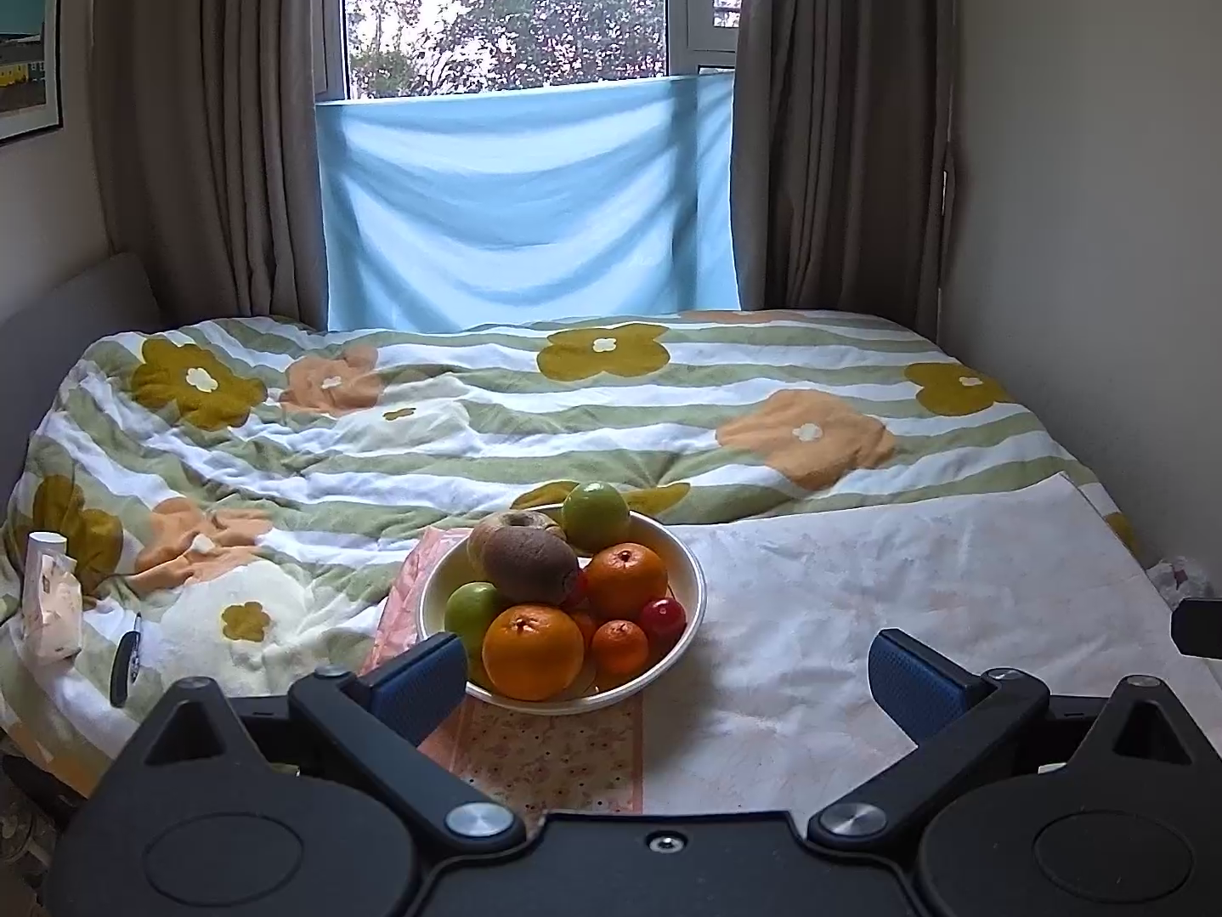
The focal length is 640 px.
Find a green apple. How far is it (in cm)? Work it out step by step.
Pixel: (596, 518)
Edge pixels: (563, 528), (626, 503)
Span in the image = √((626 − 563)² + (528 − 503)²) = 68 px
True span ≈ 5.0 cm
Distance = focal length × true span ÷ span in the image = 640 × 5.0 ÷ 68 = 47.1 cm
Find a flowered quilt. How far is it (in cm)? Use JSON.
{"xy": [238, 483], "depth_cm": 90.6}
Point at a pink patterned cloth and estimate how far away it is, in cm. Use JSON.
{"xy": [535, 764], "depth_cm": 34.8}
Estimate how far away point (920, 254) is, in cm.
148.4
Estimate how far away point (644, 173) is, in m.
1.504
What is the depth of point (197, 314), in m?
1.286
